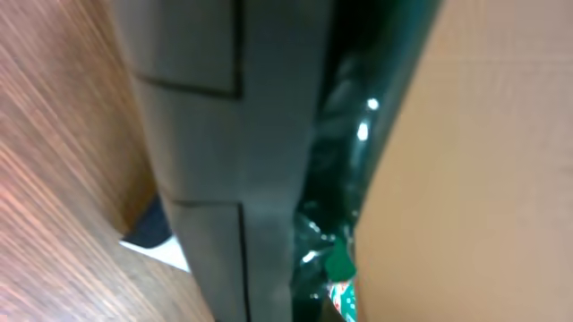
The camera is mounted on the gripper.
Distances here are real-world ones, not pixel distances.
Euclidean distance point [457, 219] to point [515, 148] ... 10 centimetres
Euclidean distance point [87, 109] to point [53, 165] ... 4 centimetres
Euclidean distance point [438, 37] to point [460, 163] ... 11 centimetres
nearest pick (point [515, 148], point [460, 163]) ... point [515, 148]
greater camera distance (point [457, 219], point [551, 254]) ... point [457, 219]
distance from camera to point [438, 37] ... 20 centimetres
